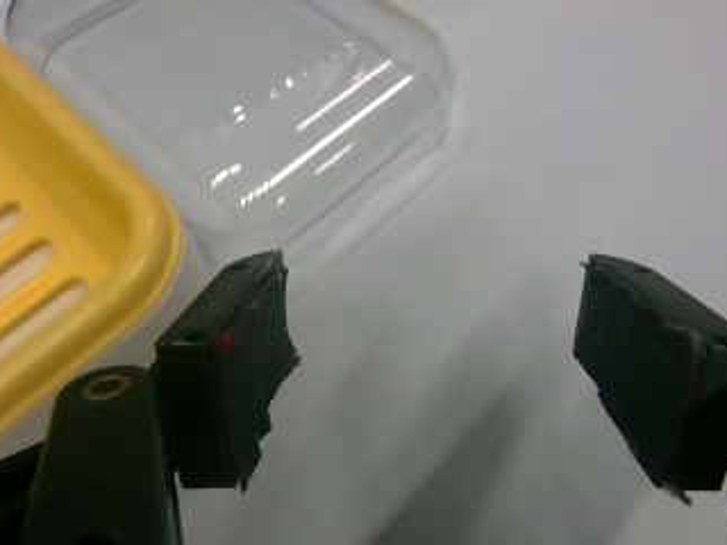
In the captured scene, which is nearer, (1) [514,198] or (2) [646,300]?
(2) [646,300]

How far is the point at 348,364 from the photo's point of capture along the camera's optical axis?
130mm

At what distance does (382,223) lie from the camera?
5.84 inches

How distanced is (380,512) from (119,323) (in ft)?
0.233

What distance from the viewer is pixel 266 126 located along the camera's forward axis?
16.6 centimetres

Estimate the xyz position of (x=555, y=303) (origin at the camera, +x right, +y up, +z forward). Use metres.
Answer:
(0.054, -0.009, 0.135)

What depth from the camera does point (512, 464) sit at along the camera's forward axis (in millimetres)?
117

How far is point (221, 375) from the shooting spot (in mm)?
70

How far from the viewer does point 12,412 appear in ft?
0.316

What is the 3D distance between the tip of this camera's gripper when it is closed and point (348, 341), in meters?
0.031

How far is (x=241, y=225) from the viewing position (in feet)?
0.486

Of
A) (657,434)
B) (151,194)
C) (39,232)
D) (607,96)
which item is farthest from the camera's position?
(607,96)

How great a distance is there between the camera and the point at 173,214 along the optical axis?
4.43 inches

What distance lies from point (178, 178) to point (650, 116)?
0.159 meters

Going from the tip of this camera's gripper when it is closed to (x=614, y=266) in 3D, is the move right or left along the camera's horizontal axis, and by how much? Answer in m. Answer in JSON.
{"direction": "right", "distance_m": 0.030}

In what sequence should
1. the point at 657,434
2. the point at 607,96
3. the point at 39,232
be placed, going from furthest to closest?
the point at 607,96 > the point at 39,232 > the point at 657,434

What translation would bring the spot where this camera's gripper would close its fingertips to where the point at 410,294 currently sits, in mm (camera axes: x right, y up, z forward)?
(-3, 0, 26)

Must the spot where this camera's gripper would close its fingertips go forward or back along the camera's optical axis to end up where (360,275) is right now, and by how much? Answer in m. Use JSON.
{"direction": "forward", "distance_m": 0.029}

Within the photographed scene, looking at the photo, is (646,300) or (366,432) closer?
(646,300)

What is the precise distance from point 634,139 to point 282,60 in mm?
126

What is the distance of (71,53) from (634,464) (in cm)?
22.7

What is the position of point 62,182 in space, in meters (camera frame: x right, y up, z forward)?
(-0.083, 0.025, 0.139)

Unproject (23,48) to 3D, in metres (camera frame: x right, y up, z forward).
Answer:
(-0.126, 0.083, 0.188)

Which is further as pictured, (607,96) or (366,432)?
(607,96)

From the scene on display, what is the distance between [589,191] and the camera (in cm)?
15.1

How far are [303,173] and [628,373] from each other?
0.110 meters

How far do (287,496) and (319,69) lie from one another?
0.139 meters
